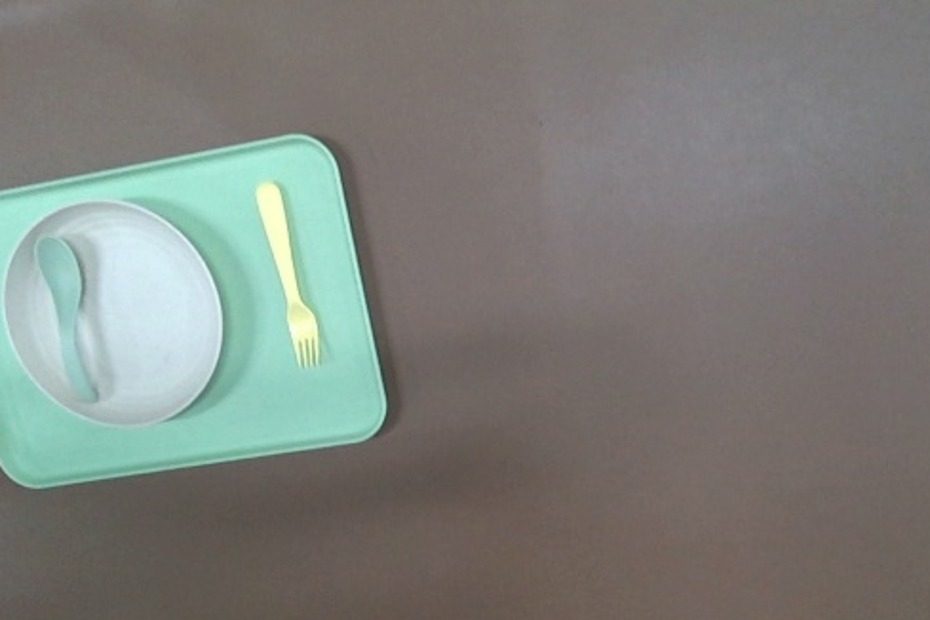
Query: To protect a centred gripper from the tray located at (263, 406), on which side should a bumper pad go, left or right?
Result: left
Query: Cropping away the half of the image without the tray located at (263, 406), which half would be kept, left or right?
Result: left
